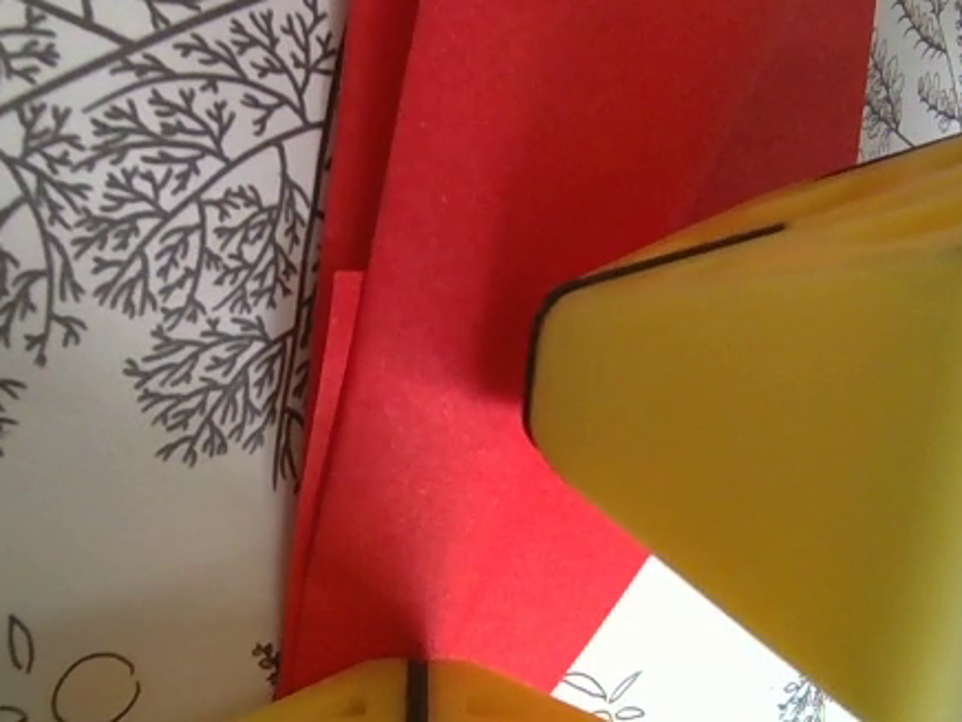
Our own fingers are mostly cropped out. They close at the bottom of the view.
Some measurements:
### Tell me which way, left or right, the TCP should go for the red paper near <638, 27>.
right

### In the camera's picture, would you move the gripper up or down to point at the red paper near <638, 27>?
up

